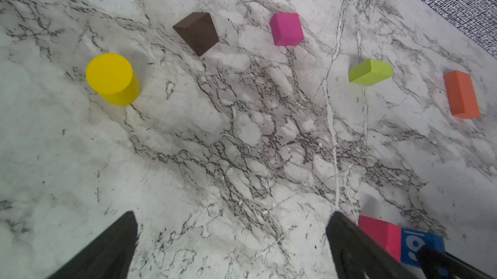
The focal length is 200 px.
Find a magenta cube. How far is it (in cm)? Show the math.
Pixel: (286, 28)
Endpoints: (271, 32), (301, 26)
Apparent span = √((301 - 271)² + (32 - 26)²) = 31 px
Real span ≈ 3.4 cm
Depth = focal length · real span / apparent span = 200 · 3.4 / 31 = 21.9 cm
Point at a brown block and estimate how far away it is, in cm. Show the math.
Pixel: (197, 32)
Endpoints: (185, 42), (212, 20)
Apparent span = √((212 - 185)² + (42 - 20)²) = 35 px
Real span ≈ 3.3 cm
Depth = focal length · real span / apparent span = 200 · 3.3 / 35 = 18.9 cm
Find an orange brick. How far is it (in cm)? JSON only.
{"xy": [461, 95], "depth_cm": 26.8}
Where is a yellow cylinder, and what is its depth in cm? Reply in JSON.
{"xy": [113, 77], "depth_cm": 14.0}
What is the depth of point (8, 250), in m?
0.13
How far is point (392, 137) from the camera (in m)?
0.23
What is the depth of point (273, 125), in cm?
19.8
